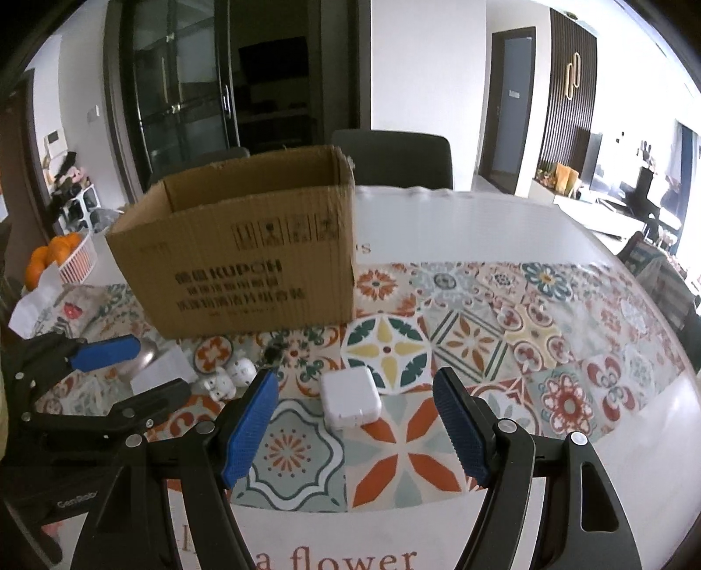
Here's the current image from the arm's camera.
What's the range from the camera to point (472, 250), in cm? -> 39.0 cm, roughly.
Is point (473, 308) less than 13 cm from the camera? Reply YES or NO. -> NO
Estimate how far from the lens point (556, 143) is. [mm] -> It's roughly 1698 mm from the lens.
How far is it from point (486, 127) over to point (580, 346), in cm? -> Somewhere around 354.0 cm.
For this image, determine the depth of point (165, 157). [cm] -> Roughly 119.3 cm.
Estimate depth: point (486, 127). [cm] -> About 258.9 cm from the camera.
